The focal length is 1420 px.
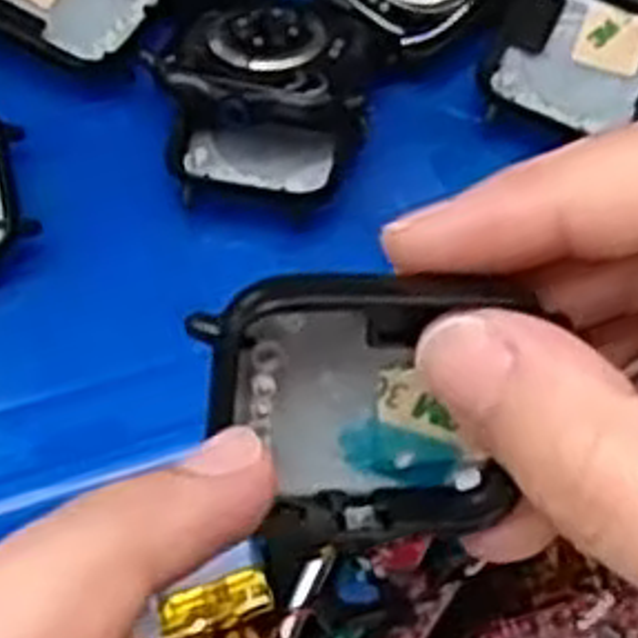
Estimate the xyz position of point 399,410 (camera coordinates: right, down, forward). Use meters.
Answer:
(0.011, 0.012, 0.190)

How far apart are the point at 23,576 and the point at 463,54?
0.193 m

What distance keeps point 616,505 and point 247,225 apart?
14.0 centimetres

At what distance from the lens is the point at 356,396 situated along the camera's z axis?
19.0cm

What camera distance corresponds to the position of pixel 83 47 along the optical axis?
296 millimetres

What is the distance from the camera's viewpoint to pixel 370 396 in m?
0.190

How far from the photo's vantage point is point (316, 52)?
28.6 centimetres

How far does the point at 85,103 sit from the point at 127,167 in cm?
1.7

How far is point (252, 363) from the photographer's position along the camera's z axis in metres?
0.179

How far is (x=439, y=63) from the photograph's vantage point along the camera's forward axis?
0.303 metres

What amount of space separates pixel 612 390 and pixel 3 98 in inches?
6.62

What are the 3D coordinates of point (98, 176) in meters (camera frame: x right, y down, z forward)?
(-0.045, -0.029, 0.289)

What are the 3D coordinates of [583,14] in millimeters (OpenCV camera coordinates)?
(59, -68, 313)

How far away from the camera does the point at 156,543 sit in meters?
0.146

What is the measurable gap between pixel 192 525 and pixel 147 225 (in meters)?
0.144

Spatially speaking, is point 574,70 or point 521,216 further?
point 574,70

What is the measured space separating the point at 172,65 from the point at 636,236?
5.61 inches

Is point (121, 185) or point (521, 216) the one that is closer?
point (521, 216)

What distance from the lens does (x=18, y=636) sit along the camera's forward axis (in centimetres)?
13.4

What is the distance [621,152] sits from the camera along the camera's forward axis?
166 millimetres
